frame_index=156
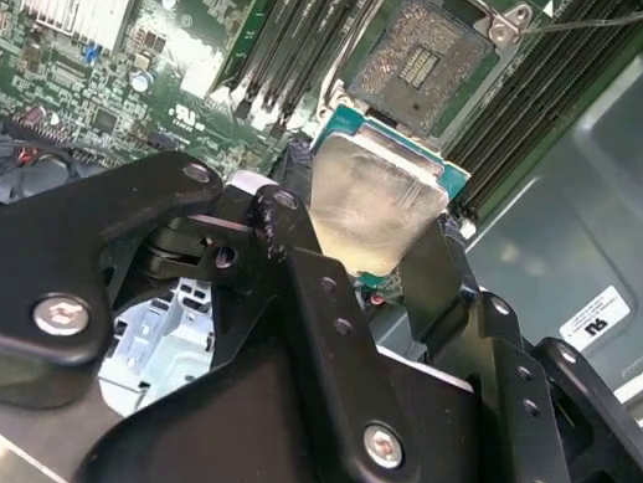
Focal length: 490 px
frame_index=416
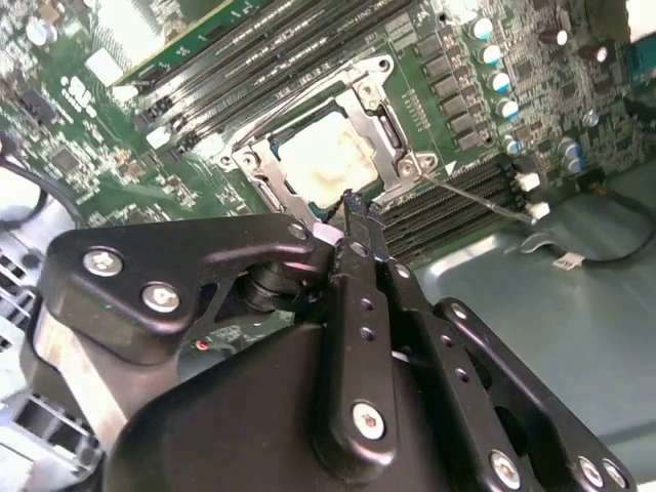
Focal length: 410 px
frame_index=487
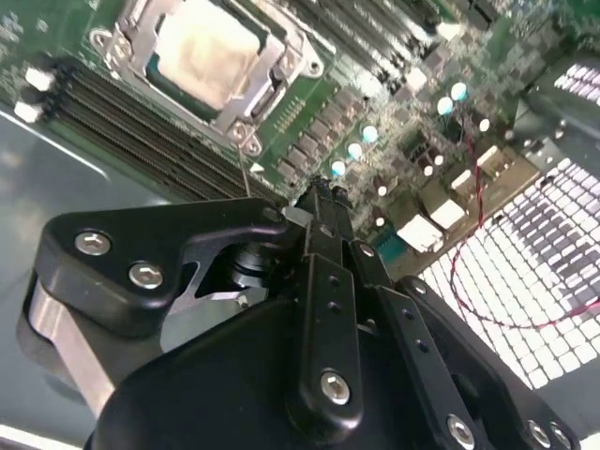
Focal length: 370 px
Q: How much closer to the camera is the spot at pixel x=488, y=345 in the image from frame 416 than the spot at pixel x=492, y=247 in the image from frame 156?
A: 18.0 cm
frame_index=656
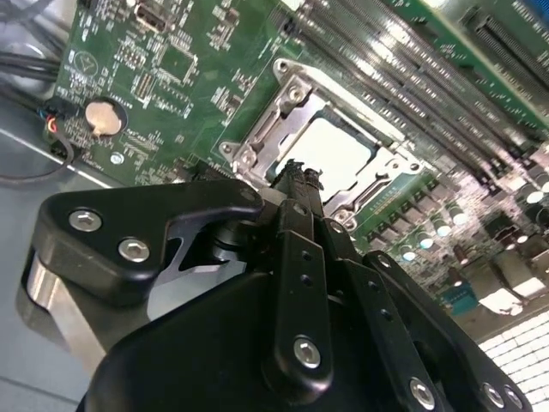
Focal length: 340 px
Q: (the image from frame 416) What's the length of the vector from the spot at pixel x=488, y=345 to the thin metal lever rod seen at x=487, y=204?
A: 14.3 cm
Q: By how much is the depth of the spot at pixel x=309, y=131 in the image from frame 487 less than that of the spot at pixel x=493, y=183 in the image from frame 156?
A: 7.7 cm
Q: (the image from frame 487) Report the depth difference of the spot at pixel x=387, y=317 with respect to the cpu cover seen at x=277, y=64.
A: -9.7 cm
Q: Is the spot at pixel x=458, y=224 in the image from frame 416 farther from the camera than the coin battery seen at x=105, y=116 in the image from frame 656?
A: Yes
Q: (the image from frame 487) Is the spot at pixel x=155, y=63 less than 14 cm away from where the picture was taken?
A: No
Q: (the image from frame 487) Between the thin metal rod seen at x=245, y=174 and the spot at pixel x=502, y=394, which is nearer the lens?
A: The spot at pixel x=502, y=394
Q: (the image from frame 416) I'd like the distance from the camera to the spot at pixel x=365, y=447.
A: 5.8 cm
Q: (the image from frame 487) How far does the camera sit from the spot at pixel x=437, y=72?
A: 18.9 cm
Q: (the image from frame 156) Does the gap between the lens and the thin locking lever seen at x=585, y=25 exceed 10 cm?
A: Yes
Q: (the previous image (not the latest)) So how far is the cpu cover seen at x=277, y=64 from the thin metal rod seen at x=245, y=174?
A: 6.6 cm
